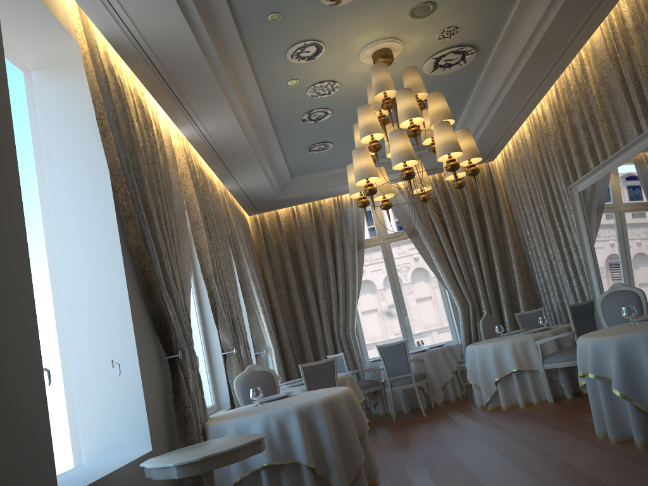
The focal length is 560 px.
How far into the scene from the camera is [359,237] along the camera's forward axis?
435 inches

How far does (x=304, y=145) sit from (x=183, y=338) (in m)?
4.61

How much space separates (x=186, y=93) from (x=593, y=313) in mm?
5314

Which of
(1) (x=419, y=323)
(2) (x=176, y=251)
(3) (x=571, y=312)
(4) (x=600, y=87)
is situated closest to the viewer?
(2) (x=176, y=251)

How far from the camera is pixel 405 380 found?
321 inches

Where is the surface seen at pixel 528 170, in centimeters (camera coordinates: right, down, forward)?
(356, -126, 975)

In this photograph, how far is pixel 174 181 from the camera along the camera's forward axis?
6.31m

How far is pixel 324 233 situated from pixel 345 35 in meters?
5.46

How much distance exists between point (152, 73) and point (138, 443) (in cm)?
329

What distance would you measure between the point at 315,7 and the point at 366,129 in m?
1.27

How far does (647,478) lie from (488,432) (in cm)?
246

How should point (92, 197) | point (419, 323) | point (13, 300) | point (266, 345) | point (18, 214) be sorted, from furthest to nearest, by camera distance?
point (419, 323) > point (266, 345) > point (92, 197) > point (18, 214) > point (13, 300)

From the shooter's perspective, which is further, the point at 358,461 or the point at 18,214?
the point at 358,461

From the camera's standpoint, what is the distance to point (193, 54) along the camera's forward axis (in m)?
5.13

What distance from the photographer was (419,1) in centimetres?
555

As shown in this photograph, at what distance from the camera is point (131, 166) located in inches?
185

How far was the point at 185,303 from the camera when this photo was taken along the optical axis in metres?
5.27

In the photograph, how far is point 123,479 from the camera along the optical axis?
365cm

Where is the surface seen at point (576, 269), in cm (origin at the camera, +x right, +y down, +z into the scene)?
(391, 42, 870)

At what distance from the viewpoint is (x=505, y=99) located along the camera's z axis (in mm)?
7915

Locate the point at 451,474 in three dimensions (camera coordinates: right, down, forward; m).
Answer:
(1.05, 1.91, 4.62)

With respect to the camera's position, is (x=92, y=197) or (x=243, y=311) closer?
(x=92, y=197)

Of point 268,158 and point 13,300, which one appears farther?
point 268,158
